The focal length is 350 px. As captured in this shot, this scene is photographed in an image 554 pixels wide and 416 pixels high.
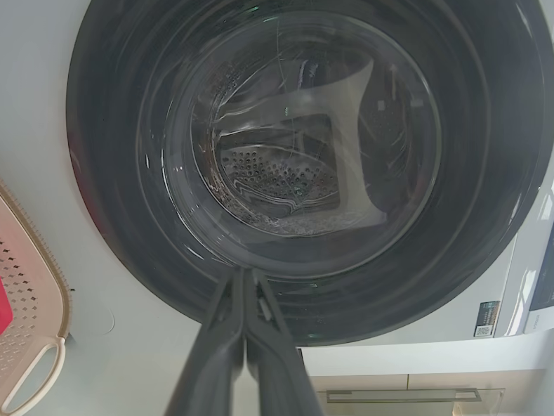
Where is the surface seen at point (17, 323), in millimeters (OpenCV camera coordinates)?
(-289, 130, 347)

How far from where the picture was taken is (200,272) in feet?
1.261

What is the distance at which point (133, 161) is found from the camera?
0.332 m

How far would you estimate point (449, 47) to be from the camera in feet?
0.932

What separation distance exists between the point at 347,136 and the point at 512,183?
146 millimetres

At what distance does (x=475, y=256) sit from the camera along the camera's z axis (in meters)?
0.330

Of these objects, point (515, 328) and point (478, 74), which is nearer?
point (478, 74)

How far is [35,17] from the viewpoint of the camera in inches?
10.79

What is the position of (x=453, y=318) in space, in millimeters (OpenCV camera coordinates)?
(199, 127, 413)

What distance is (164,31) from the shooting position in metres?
0.281

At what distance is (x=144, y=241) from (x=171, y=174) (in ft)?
0.260

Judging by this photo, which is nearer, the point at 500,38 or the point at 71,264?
the point at 500,38

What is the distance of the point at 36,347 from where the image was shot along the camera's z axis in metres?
0.341

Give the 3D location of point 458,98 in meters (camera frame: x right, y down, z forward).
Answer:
(0.149, -0.091, 0.304)

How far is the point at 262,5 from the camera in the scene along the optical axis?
0.291m

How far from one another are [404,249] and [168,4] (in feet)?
1.028

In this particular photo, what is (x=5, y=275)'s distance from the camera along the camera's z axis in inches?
13.40

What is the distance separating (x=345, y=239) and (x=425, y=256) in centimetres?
8.3

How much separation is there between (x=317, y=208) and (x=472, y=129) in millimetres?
167

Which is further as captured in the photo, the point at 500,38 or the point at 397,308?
the point at 397,308

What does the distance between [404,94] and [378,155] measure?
0.063 metres
